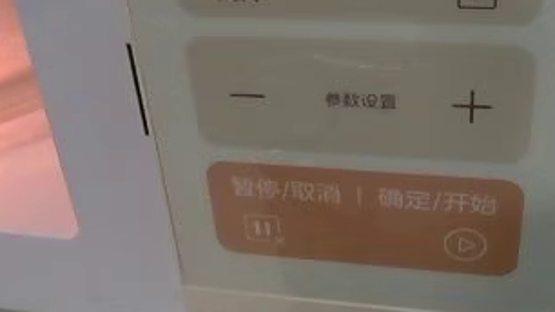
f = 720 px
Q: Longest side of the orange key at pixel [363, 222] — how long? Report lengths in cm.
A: 5.9 centimeters
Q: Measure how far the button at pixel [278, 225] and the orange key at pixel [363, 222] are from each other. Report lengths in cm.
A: 1.7 centimeters
